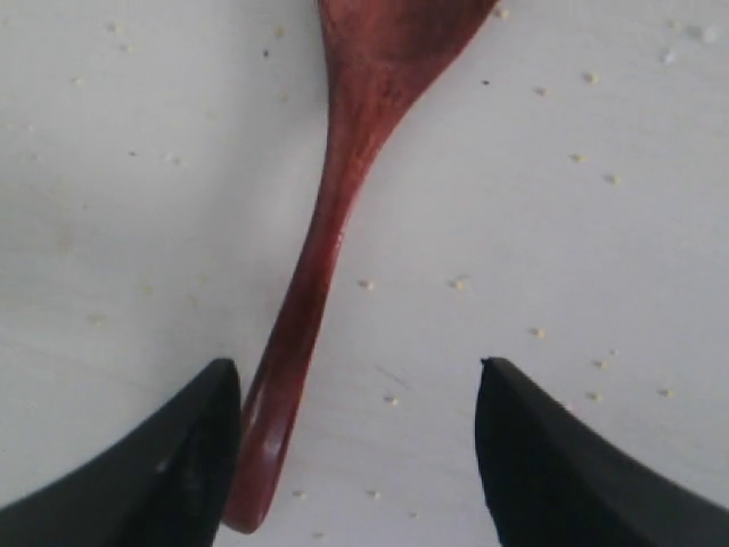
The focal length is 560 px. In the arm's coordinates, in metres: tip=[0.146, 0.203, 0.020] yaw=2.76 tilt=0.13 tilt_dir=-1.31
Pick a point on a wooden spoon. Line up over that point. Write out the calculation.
Wooden spoon: at (388, 48)
Spot straight below the gripper: (368, 341)
Gap right in the image ~ 0.003 m
Gap up in the image ~ 0.073 m
Image right, in the arm's axes = (cos(yaw), sin(yaw)) = (cos(2.76), sin(2.76)) = (-0.928, 0.372)
Image up, in the arm's axes = (-sin(yaw), cos(yaw)) = (-0.372, -0.928)
Move = gap right * image right + gap up * image up = 0.003 * (-0.928, 0.372) + 0.073 * (-0.372, -0.928) = (-0.030, -0.067) m
Target = tip + move = (0.146, 0.203) + (-0.030, -0.067) = (0.116, 0.136) m
Length of the move = sqrt((-0.030)**2 + (-0.067)**2) = 0.073 m
Lined up already (within 0.02 m)? 0.073 >= 0.02, so no
